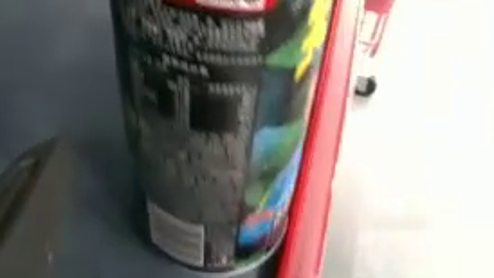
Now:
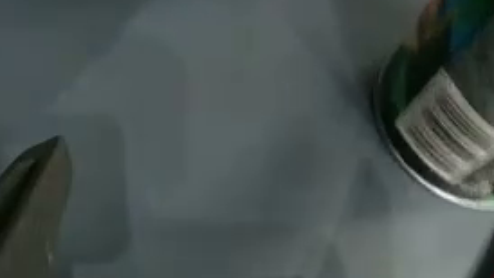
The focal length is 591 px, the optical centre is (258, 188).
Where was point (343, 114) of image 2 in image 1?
[121, 242]
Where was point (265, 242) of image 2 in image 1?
out of view
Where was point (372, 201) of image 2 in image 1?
out of view
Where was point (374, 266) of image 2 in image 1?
out of view
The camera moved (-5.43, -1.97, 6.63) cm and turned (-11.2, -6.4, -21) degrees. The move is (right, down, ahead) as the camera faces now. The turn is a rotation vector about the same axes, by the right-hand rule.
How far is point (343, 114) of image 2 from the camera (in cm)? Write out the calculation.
Match in image 1: (121, 242)
Lens distortion: small
With the camera's turn undone = (121, 242) rotated by (11.2, 6.4, 21) degrees = (198, 88)
Parallax in x = 198 - 343 = -145 px
Pixels from centre = 198 - 258 = -60 px
Depth = (focal length * move right - pixels from centre * move ahead) / parallax = (591 * (-5.43) - (-60) * 6.63) / (-145) = (-3209.13 - (-397.8)) / (-145) = -2811.33 / (-145) = 19.4 cm
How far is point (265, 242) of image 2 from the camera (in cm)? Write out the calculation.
Match in image 1: out of view, so can't triangulate
Estimated depth ~ 17.5 cm
